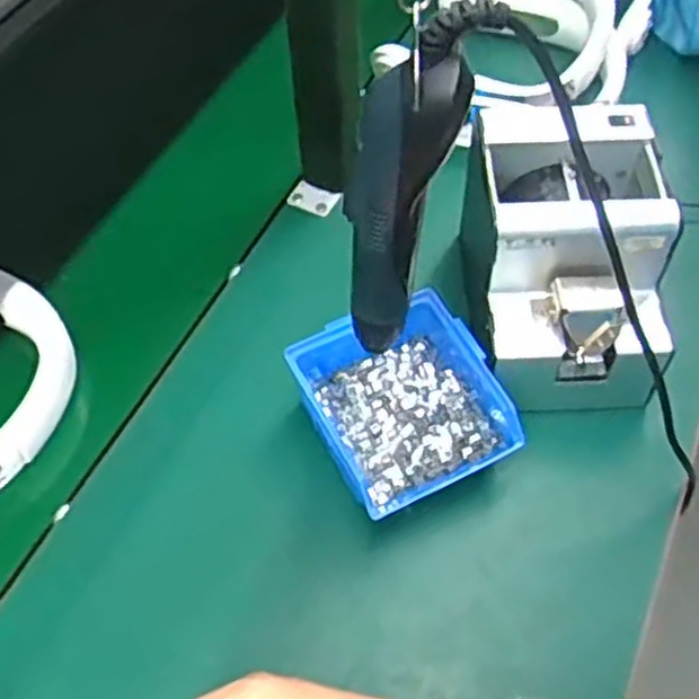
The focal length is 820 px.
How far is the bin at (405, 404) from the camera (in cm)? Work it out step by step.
Opposite edges: (345, 316), (442, 489)
Real size ≈ 14.0 cm
Size in pixels = √((442 - 345)² + (489 - 316)²) = 198 px
Distance = focal length · real size / size in pixels = 820 · 14.0 / 198 = 58.0 cm
